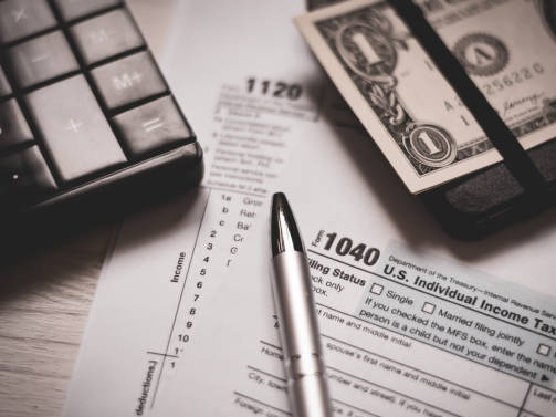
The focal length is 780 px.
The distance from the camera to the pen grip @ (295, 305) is 19.3 centimetres.
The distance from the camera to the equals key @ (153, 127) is 20.3 centimetres.
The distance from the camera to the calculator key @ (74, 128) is 20.2 centimetres.
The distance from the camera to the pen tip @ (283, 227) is 20.0 centimetres.
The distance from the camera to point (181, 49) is 23.9 centimetres.
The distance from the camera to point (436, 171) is 20.3 centimetres.
